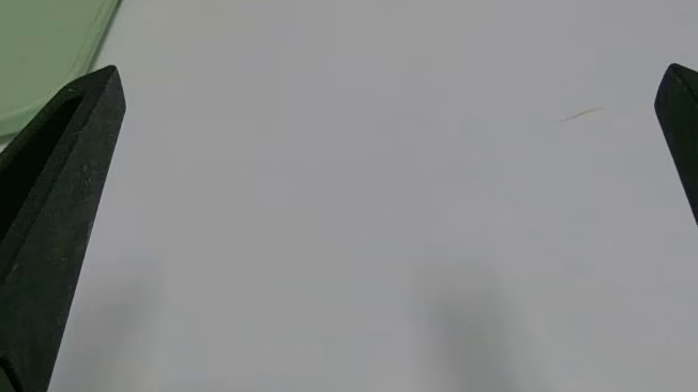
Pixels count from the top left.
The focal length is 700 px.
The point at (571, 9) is 0.000 m above the table.
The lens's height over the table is 0.174 m.
